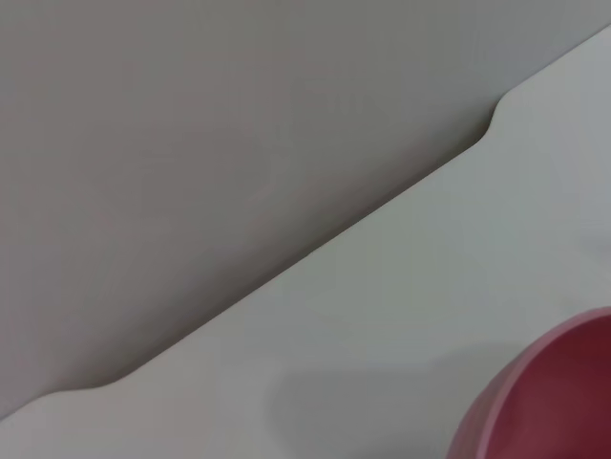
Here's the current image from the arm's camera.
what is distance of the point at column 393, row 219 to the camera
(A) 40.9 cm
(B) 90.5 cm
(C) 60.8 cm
A
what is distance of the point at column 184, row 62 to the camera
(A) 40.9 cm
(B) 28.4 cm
B
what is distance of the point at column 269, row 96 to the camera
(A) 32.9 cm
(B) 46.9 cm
A
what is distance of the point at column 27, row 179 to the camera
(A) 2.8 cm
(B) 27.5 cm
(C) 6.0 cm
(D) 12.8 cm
B
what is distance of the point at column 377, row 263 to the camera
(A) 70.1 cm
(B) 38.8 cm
B
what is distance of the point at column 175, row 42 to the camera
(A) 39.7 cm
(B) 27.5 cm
B
